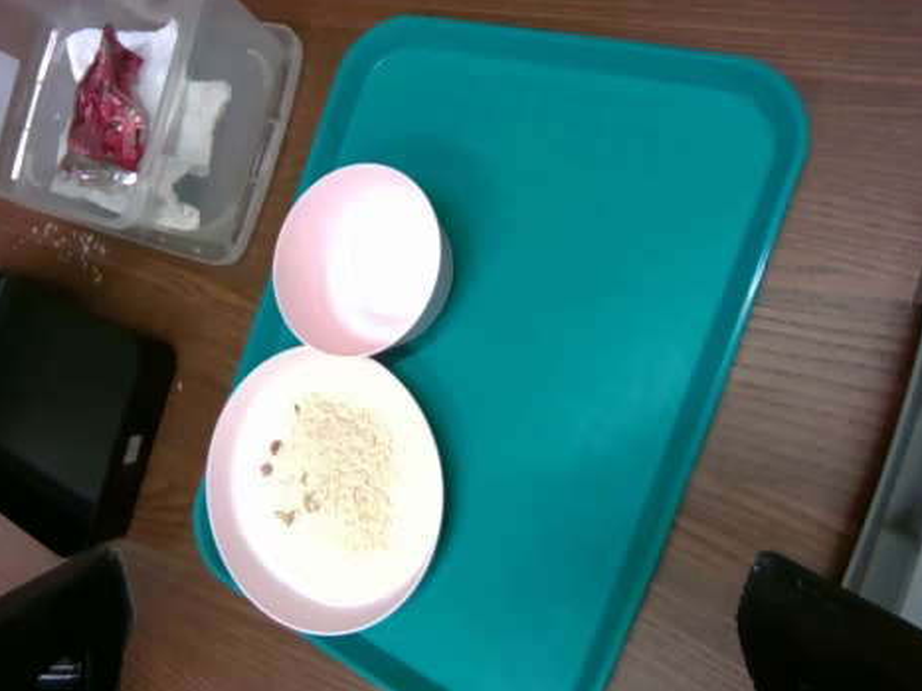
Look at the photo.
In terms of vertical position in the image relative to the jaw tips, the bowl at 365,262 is further up.
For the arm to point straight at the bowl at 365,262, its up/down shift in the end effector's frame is 5.2 cm down.
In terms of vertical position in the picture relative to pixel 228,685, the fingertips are further up.
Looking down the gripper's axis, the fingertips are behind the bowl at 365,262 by 33.8 cm.
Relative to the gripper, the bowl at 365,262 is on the left.
